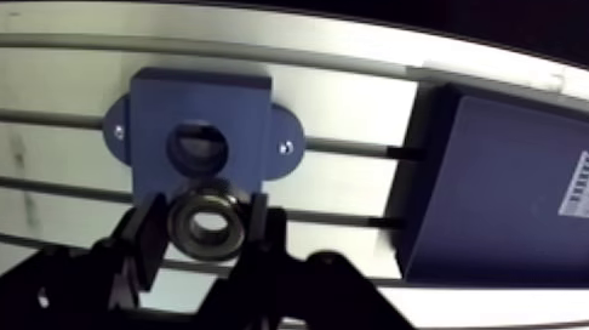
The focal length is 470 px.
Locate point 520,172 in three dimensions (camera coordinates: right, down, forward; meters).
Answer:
(0.148, 0.005, 0.279)

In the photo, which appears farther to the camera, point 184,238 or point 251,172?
point 251,172

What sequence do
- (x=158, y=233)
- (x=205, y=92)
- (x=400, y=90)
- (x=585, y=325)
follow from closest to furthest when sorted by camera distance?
1. (x=158, y=233)
2. (x=205, y=92)
3. (x=400, y=90)
4. (x=585, y=325)

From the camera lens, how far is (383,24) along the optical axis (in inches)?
9.72

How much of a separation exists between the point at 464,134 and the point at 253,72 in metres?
0.130

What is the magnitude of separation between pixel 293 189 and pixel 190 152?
0.068 meters

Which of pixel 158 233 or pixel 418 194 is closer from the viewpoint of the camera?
pixel 158 233

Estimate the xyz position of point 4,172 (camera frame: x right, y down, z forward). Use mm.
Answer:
(-200, 5, 276)

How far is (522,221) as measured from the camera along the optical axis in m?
0.296

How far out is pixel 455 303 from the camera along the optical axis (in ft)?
1.099

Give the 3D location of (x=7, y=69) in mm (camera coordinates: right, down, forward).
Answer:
(-179, -60, 246)

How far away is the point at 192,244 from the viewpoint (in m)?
0.174

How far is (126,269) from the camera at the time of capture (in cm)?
12.5

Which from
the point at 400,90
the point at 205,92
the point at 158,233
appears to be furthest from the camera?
the point at 400,90

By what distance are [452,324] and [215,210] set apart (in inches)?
10.24

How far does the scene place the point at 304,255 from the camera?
1.008 ft

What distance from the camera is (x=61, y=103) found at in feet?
0.843

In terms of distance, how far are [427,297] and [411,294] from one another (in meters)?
0.014

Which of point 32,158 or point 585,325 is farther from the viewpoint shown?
point 585,325

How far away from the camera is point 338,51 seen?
250 mm

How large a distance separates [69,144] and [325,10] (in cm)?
17.6

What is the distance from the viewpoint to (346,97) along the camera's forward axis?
0.262m

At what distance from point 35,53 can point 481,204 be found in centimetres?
29.7
